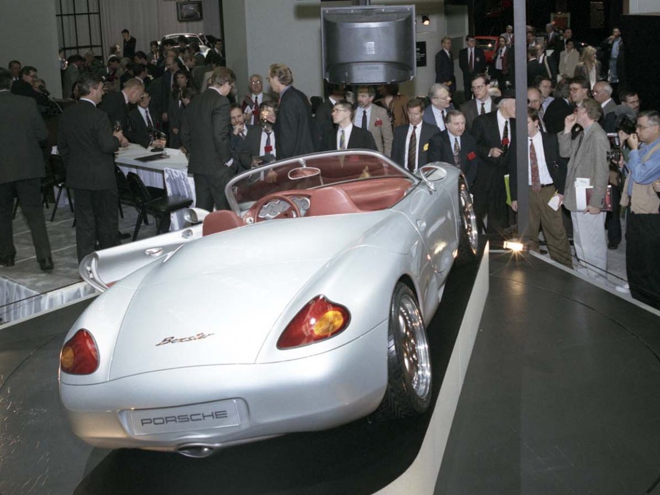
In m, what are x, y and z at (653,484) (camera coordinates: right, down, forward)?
(1.22, 0.90, 3.26)

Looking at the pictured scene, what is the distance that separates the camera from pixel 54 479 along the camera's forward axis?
3.33m

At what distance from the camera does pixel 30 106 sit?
7308 mm

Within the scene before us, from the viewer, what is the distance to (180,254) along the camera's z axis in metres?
3.67

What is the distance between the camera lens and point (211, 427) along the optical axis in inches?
113

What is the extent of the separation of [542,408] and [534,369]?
0.44 meters

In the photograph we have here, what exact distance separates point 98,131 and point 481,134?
3.22 metres

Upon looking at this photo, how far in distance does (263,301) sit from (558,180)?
14.3ft

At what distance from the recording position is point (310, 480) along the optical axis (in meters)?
3.03

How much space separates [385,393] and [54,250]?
576 centimetres

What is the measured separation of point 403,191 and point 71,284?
129 inches

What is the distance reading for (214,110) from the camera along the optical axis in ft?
25.3

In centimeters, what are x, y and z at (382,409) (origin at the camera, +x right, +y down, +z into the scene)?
(19, 59, 315)

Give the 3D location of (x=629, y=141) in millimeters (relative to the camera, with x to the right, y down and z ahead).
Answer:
(2207, -784, 6346)

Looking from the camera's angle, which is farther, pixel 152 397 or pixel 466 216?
pixel 466 216

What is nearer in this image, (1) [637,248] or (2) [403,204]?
(2) [403,204]

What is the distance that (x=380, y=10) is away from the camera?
694cm

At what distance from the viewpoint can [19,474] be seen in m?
3.40

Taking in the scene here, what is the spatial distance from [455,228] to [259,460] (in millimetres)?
1947

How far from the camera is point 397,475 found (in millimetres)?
2897

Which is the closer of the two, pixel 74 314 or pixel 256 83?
pixel 74 314

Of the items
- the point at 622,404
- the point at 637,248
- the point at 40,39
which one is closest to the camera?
the point at 622,404

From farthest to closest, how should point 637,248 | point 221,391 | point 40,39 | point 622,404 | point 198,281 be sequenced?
point 40,39, point 637,248, point 622,404, point 198,281, point 221,391
